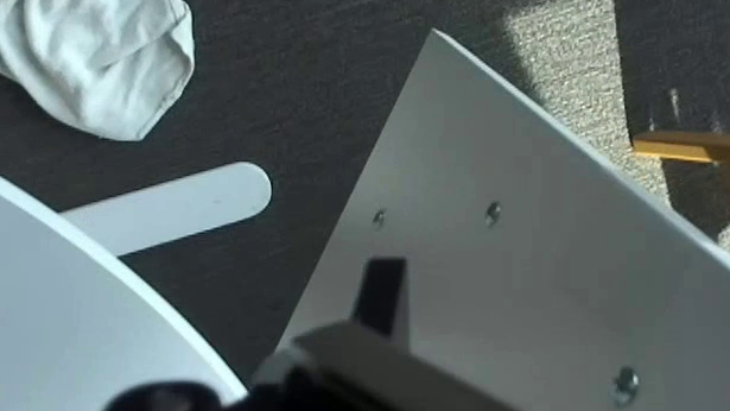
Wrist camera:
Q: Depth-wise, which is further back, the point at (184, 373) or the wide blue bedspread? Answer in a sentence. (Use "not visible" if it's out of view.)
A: not visible
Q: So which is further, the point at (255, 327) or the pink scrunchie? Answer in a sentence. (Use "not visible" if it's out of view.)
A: not visible
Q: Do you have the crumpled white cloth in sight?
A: Yes.
